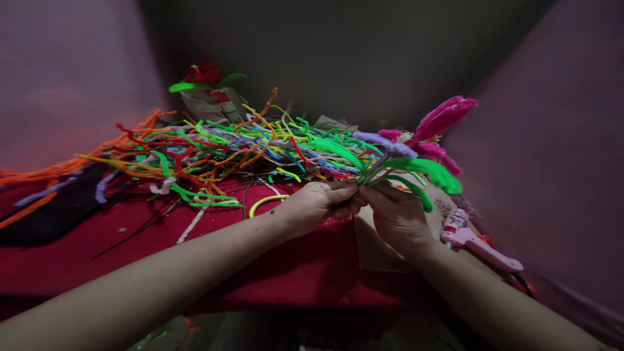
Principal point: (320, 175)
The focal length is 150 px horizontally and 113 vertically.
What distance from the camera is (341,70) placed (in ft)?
2.001

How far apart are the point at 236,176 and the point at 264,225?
0.675ft

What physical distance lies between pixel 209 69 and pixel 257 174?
380 mm

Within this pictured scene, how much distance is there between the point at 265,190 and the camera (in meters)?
0.303

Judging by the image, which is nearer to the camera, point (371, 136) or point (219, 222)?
point (371, 136)

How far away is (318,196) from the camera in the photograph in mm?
171

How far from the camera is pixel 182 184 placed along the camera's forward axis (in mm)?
268

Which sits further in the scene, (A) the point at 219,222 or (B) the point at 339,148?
(A) the point at 219,222

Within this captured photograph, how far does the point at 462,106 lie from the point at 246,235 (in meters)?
0.248

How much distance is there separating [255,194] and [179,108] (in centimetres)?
40.6

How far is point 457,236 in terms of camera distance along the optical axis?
0.862ft

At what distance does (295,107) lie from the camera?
503mm

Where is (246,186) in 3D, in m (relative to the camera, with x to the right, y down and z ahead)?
(-0.141, 0.029, 0.295)

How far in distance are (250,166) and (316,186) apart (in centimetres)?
21.5

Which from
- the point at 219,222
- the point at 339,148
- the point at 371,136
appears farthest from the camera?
the point at 219,222

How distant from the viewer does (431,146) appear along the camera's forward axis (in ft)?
0.430

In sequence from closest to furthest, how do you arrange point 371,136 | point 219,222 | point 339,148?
point 371,136
point 339,148
point 219,222

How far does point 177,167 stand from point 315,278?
292 millimetres

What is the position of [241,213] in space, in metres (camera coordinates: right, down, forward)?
(-0.130, 0.084, 0.255)

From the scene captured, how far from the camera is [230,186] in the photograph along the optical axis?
0.294m

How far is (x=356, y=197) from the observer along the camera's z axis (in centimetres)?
19.6

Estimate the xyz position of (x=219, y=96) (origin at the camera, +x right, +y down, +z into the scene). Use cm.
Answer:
(-26.3, -27.3, 40.6)
